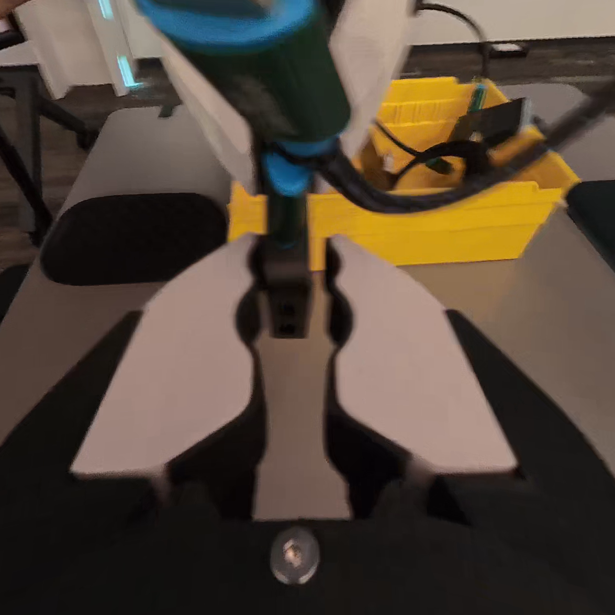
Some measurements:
camera-to-plug at [277, 79] distance (millimeters): 45
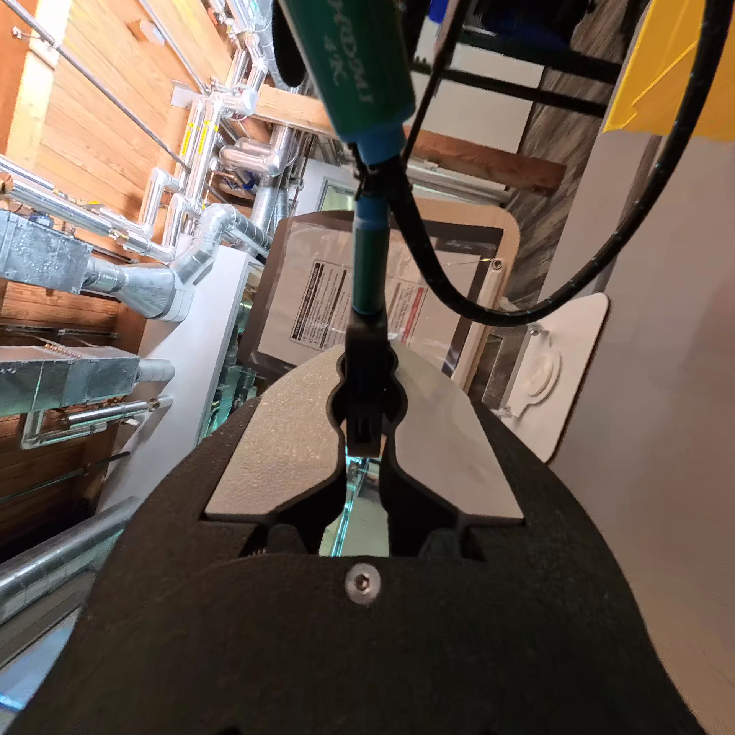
camera-to-small black HDMI switch at [364, 401] distance (millimeters): 107
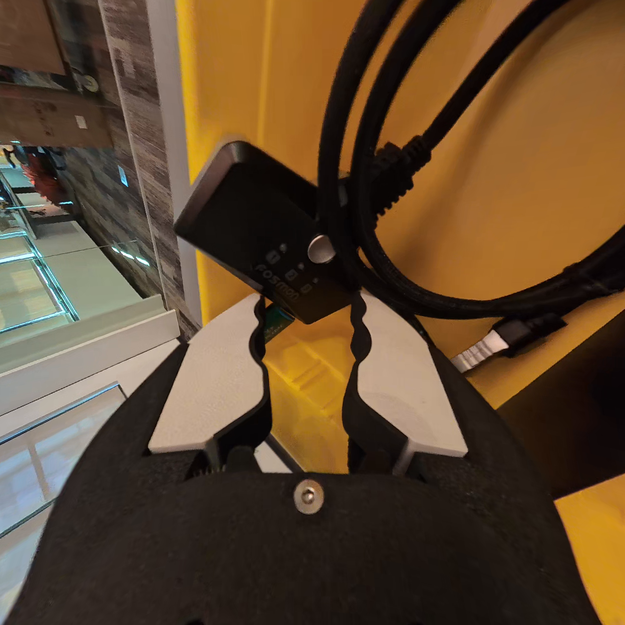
camera-to-green plug at [275, 324] distance (millimeters): 137
